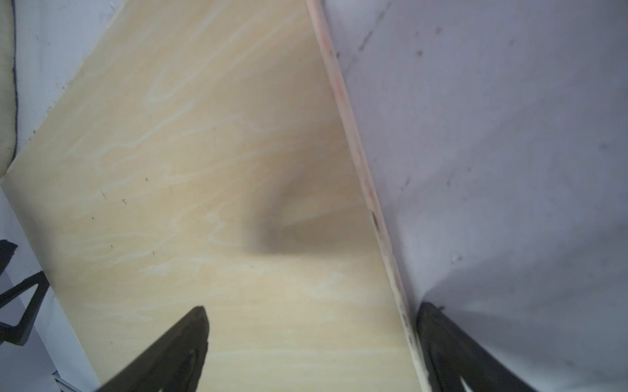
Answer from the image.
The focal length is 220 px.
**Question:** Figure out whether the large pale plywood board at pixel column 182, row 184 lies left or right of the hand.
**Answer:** Left.

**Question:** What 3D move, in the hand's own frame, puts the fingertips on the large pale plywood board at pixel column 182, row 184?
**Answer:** Left by 7.9 centimetres, then up by 3.2 centimetres, then forward by 5.8 centimetres.

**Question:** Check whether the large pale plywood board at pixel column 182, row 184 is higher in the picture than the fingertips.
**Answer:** Yes.

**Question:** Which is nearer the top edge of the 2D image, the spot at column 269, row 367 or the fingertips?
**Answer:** The fingertips.

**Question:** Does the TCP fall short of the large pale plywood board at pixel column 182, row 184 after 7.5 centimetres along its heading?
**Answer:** No.

